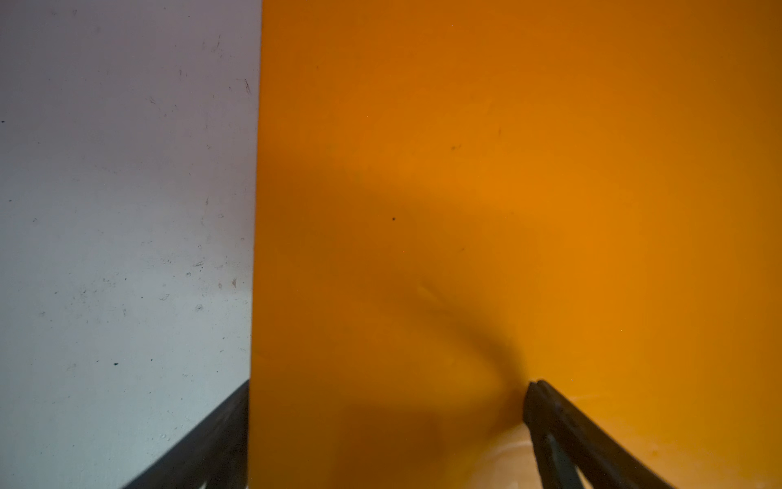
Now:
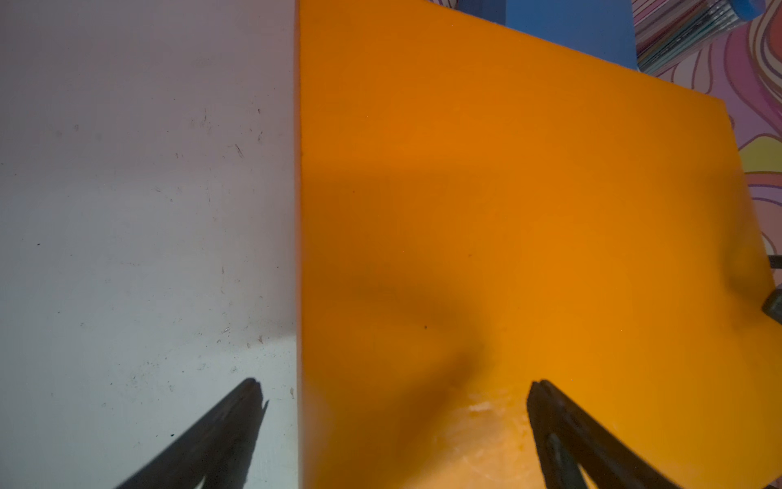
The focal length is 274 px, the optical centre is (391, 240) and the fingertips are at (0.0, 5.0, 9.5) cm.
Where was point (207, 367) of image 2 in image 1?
[170, 299]
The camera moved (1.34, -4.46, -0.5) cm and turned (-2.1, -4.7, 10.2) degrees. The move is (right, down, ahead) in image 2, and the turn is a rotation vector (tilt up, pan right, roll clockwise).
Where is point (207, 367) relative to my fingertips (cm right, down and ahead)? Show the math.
Same point in image 1: (170, 299)
Lens distortion: small, but non-square pixels can throw off triangulation
Depth ≈ 27.3 cm
Right of the camera ≈ -18.5 cm
Down from the camera ≈ 11.9 cm
Offset = (right, down, depth) - fingertips = (-18.5, 11.9, 27.3) - (0.0, 5.0, 9.5) = (-18.5, 6.9, 17.8) cm
Would closing now pinch that exact spot? no
